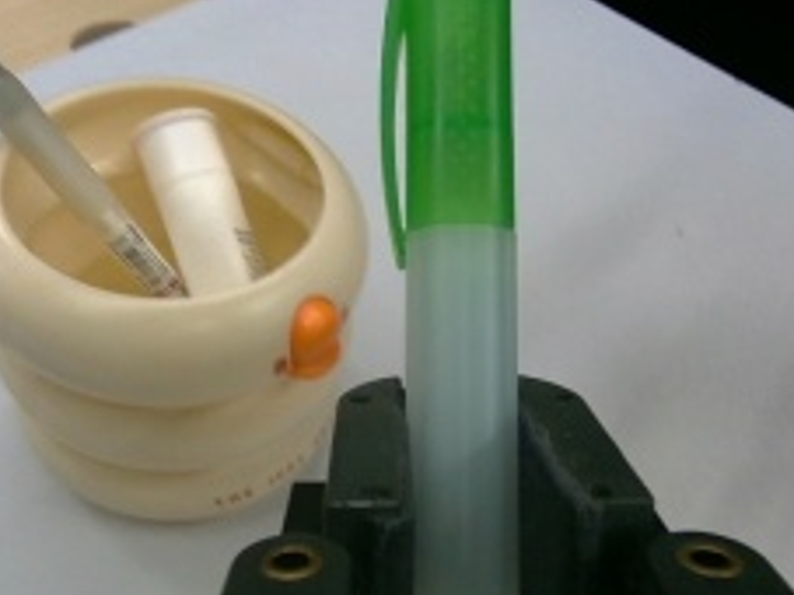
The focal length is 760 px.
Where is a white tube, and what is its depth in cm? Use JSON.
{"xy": [194, 197], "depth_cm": 20.8}
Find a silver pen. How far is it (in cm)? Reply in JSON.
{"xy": [57, 159], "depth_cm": 18.5}
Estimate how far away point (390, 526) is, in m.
0.07
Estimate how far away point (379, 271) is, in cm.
32.0
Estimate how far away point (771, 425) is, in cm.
31.0
